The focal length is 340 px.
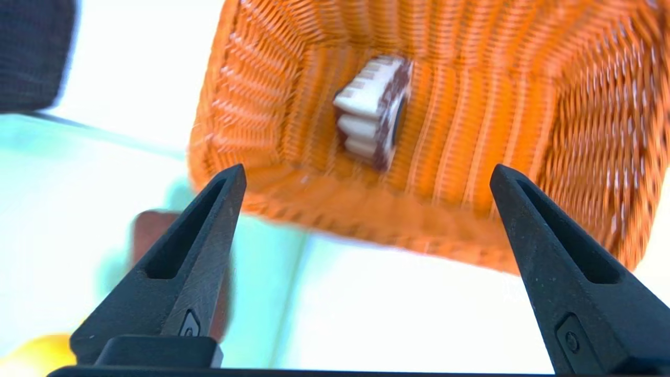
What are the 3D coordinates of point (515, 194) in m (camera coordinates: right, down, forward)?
(0.053, 0.001, 0.100)

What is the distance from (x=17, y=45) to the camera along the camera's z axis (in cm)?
31.3

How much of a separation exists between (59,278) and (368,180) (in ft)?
1.111

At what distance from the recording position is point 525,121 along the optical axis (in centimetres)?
28.2

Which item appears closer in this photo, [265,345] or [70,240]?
[265,345]

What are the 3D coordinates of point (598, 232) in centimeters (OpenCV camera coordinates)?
(16.1, 2.6, 20.8)

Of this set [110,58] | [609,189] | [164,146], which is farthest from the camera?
[110,58]

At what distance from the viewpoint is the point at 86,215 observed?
0.354 m

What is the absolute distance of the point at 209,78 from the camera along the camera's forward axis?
0.244 meters

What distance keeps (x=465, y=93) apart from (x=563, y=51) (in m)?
0.076

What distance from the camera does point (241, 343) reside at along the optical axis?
31.4cm

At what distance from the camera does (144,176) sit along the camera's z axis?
1.133 ft

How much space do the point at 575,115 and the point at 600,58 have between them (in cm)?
4.1

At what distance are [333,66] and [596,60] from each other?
0.669 feet

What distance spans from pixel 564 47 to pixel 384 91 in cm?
14.1

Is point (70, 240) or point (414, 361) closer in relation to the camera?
point (414, 361)

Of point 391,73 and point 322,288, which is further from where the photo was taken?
point 322,288

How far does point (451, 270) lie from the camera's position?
290 mm

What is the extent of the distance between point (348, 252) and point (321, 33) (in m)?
0.199

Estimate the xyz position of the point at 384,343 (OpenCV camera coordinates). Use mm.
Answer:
(41, 132, 294)

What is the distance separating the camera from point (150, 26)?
363 millimetres

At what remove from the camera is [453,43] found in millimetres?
281

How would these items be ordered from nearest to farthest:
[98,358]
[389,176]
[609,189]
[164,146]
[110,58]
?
1. [98,358]
2. [609,189]
3. [389,176]
4. [164,146]
5. [110,58]
